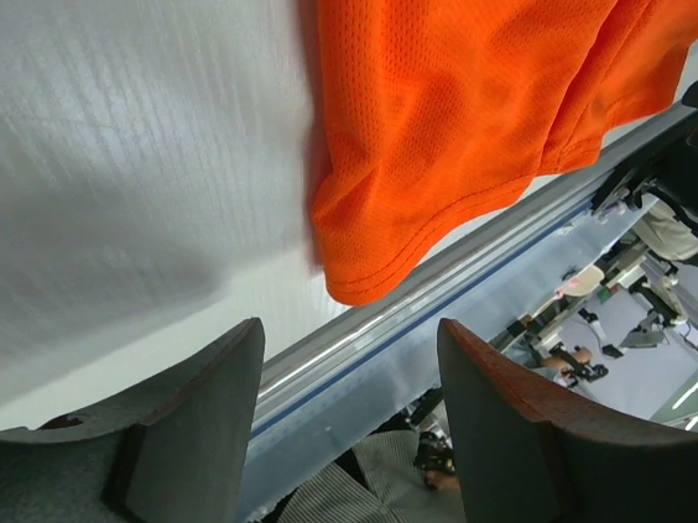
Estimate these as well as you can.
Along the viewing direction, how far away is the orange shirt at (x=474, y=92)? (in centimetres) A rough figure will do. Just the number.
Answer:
14
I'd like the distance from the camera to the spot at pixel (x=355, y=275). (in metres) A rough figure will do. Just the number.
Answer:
0.17
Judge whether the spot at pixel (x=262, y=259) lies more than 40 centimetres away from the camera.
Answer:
No
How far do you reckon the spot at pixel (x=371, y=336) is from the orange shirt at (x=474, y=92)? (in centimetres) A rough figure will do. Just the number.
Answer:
20
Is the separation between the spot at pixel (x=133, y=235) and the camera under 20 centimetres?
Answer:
Yes
